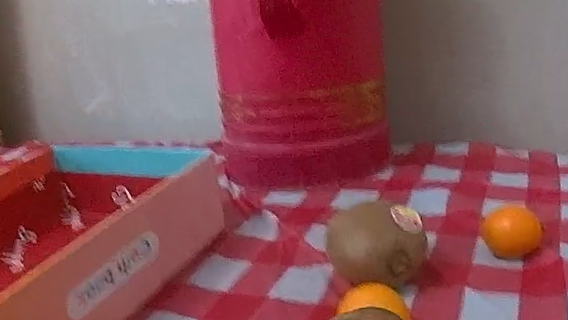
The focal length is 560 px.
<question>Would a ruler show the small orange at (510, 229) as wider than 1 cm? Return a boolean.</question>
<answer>true</answer>
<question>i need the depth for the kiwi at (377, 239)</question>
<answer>The depth is 29.5 cm.</answer>
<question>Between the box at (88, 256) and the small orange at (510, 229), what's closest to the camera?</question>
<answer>The box.</answer>
